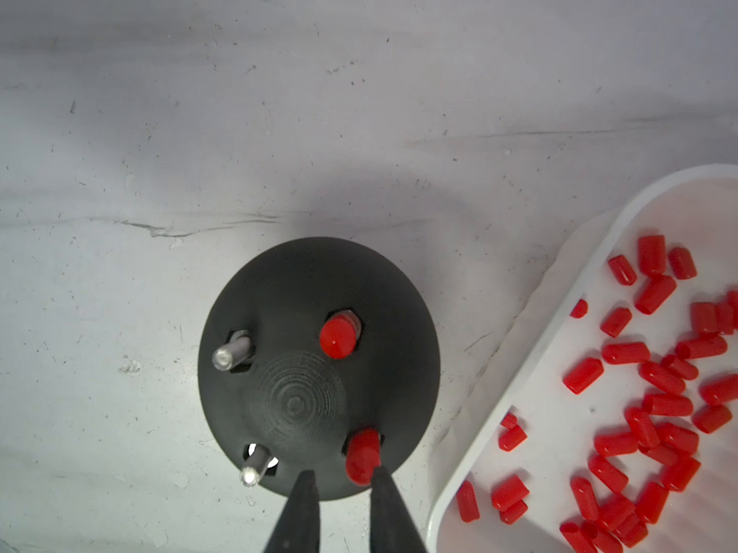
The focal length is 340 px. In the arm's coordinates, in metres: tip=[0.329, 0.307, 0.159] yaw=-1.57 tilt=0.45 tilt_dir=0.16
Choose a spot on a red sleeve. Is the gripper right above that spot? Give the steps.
Red sleeve: at (362, 455)
Spot straight below the gripper: (345, 461)
Offset right in the image ~ 0.006 m
Offset up in the image ~ 0.002 m
Image right, in the arm's axes = (cos(yaw), sin(yaw)) = (cos(-1.57), sin(-1.57)) = (0.001, -1.000)
Image up, in the arm's axes = (-sin(yaw), cos(yaw)) = (1.000, 0.001)
Move = offset right * image right + offset up * image up = 0.006 * (0.001, -1.000) + 0.002 * (1.000, 0.001) = (0.002, -0.006) m
New position = tip + move = (0.329, 0.307) + (0.002, -0.006) = (0.331, 0.301) m
Length of the move = sqrt(0.002**2 + (-0.006)**2) = 0.006 m
Lined up (within 0.02 m)? 0.006 < 0.02, so yes
